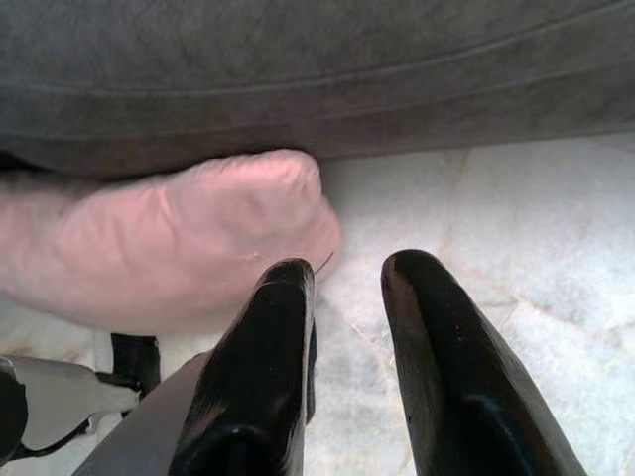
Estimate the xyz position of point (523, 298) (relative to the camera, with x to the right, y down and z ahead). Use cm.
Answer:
(31.4, 10.5, 60.1)

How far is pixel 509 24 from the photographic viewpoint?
0.792 feet

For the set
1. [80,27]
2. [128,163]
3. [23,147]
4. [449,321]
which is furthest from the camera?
[128,163]

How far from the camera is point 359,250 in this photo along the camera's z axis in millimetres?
625

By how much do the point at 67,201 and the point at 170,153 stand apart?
0.12 meters

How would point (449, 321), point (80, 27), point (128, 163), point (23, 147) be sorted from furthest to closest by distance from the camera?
1. point (128, 163)
2. point (23, 147)
3. point (80, 27)
4. point (449, 321)

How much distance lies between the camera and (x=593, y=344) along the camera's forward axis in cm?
59.0

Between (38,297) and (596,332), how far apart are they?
73.0 centimetres

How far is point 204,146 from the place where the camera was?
32.6 centimetres

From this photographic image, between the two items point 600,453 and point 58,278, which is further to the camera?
point 600,453

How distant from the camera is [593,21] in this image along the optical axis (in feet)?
0.81

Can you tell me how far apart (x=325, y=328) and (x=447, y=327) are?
1.860ft

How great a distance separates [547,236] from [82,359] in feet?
2.60

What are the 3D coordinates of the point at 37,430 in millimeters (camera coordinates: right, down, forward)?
(-255, 185, 365)

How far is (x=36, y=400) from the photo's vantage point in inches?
14.12

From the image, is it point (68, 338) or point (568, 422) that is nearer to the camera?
point (568, 422)

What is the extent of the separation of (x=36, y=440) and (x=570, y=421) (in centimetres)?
67.1

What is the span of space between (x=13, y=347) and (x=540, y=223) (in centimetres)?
90.2

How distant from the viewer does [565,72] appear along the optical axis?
0.935 feet

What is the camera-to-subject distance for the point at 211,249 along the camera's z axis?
0.36 meters

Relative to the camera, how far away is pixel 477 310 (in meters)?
0.07

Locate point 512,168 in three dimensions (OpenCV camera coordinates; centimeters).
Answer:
(30.4, -9.6, 61.6)

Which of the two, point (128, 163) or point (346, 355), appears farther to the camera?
point (346, 355)
